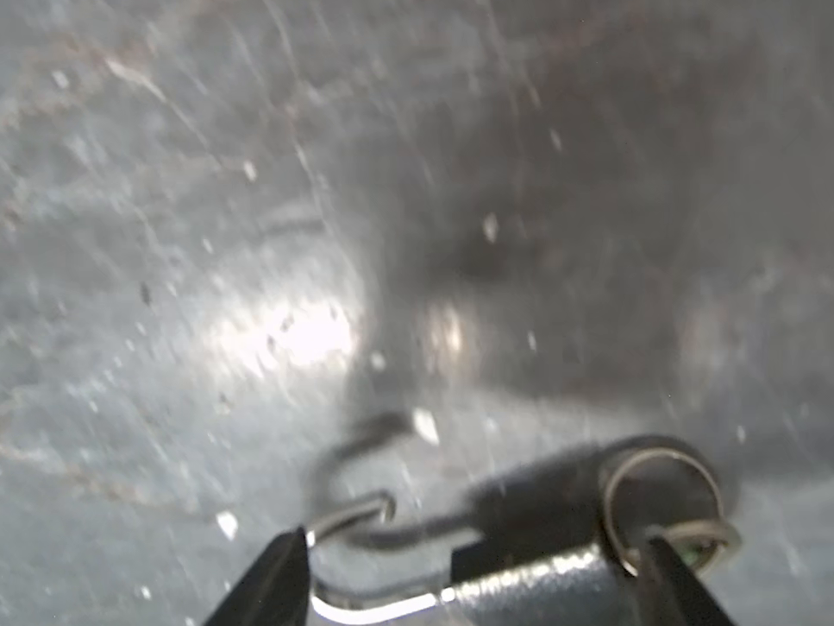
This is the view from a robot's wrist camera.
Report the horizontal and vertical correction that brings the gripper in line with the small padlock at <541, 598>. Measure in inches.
Right 0.6 in, down 0.8 in.

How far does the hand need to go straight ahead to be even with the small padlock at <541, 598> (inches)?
0.3 in.

